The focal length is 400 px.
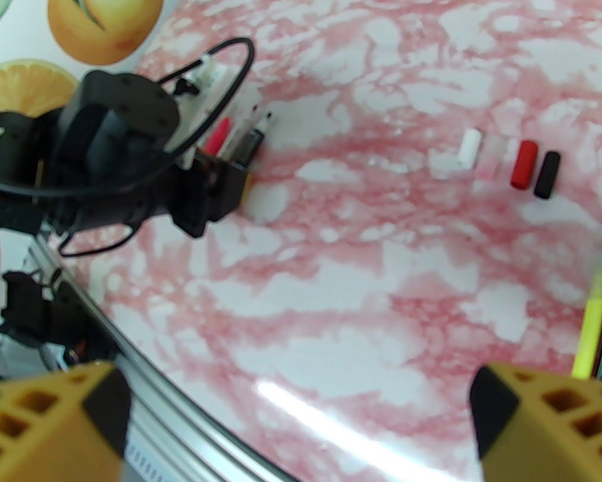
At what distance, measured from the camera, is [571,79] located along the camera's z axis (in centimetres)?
26.9

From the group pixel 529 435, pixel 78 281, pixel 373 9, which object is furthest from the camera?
pixel 78 281

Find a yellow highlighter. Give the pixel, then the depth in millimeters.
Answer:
[592,326], 211 millimeters

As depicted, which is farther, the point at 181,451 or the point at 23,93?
the point at 23,93

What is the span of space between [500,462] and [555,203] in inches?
9.80

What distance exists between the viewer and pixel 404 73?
35.9cm

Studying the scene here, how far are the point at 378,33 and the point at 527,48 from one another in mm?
167

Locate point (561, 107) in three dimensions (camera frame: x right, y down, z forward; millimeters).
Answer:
(223, -108, 270)

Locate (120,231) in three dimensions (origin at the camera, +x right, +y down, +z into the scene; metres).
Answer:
(-0.247, -0.009, 0.509)

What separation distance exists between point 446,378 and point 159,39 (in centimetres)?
70.8

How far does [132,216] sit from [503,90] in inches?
13.01

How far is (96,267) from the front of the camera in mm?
519

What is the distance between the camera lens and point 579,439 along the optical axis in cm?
5.0

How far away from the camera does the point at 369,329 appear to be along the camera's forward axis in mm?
309

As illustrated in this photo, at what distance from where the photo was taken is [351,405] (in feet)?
0.974

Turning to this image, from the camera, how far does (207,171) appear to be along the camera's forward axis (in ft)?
1.060

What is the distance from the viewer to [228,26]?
537 millimetres

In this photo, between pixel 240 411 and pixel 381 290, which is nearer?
pixel 381 290
